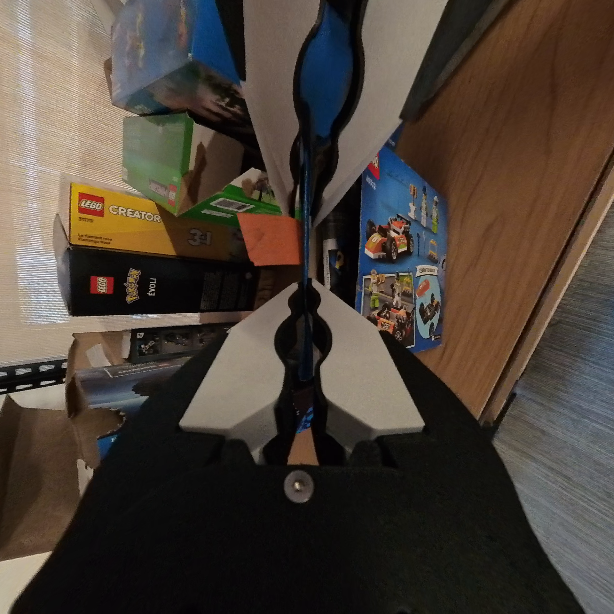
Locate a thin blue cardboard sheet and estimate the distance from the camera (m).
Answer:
[305,246], 0.135 m

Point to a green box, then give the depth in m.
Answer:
(156, 159), 0.285 m

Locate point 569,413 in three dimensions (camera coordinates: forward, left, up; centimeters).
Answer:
(102.9, -104.8, -42.6)

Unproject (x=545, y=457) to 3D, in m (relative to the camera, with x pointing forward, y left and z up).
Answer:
(1.083, -1.004, -0.633)

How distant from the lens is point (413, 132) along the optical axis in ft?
0.90

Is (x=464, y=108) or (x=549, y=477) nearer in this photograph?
(x=464, y=108)

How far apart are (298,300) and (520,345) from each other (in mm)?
220

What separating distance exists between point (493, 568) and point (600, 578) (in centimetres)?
175.0

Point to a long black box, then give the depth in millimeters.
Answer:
(159, 282), 321 millimeters

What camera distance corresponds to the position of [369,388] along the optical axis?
7.4cm

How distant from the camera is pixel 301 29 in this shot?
0.281 feet

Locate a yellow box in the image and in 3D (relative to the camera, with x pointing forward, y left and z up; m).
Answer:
(119, 216), at (0.284, 0.206, 0.100)

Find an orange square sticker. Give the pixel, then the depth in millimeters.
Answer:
[271,239], 129 millimeters

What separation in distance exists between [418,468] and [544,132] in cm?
27.6

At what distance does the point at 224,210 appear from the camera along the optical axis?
237mm

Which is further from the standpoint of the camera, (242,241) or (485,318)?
(242,241)

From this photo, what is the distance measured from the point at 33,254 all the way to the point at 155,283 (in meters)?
0.32

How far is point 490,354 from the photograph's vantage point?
230 mm

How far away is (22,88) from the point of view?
0.39 meters

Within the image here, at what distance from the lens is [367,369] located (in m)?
0.08

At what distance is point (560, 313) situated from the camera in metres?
1.04

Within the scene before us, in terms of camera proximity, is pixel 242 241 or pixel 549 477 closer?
pixel 242 241
